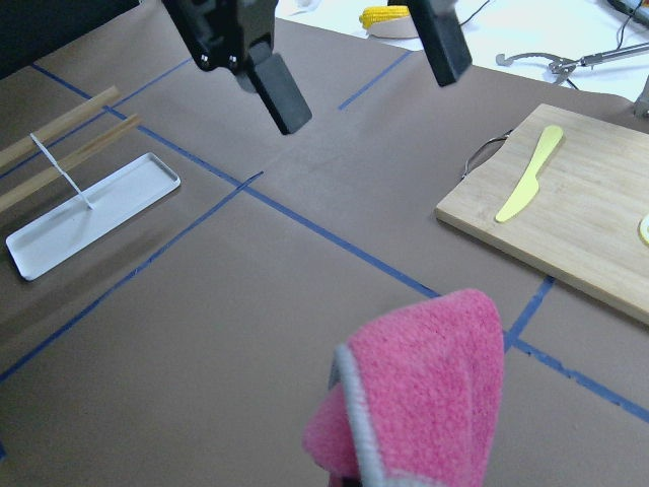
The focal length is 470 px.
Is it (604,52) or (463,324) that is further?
(604,52)

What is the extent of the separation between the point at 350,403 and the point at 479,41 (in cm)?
99.6

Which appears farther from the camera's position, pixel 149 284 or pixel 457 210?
pixel 149 284

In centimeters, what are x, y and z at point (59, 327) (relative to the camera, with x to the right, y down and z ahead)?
(-31.4, 10.0, 55.2)

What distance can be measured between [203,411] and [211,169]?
1.215 feet

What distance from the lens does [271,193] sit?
2.093 ft

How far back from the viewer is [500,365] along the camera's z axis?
19.2 centimetres

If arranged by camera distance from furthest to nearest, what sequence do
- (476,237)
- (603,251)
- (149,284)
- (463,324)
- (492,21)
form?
(492,21) → (149,284) → (476,237) → (603,251) → (463,324)

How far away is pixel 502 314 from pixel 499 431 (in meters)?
0.11

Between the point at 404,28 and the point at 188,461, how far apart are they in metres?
0.96

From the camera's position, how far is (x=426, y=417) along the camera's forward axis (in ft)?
0.51

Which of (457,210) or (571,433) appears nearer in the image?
(571,433)

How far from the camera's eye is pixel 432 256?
51.8 cm

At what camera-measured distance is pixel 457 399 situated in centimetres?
16.4

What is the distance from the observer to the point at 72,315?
56.1cm

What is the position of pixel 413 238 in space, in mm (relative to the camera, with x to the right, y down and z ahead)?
(100, -3, 539)

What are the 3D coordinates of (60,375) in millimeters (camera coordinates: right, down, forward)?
(-287, 145, 506)

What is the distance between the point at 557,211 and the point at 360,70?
440 mm

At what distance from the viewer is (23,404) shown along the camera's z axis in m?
0.49

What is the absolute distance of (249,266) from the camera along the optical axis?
56.0cm

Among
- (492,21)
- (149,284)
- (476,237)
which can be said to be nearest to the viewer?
(476,237)

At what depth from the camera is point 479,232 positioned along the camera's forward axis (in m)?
0.51

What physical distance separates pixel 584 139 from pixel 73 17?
1155 mm
